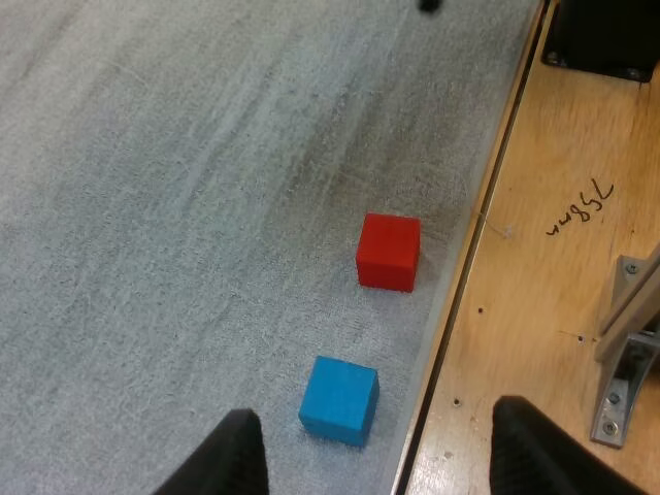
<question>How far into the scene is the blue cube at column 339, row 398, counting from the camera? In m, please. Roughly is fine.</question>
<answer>0.38 m</answer>
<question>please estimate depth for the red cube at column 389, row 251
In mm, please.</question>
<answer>430 mm</answer>
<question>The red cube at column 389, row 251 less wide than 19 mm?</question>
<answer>no</answer>
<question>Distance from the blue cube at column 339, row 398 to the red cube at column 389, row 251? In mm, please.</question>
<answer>108 mm</answer>
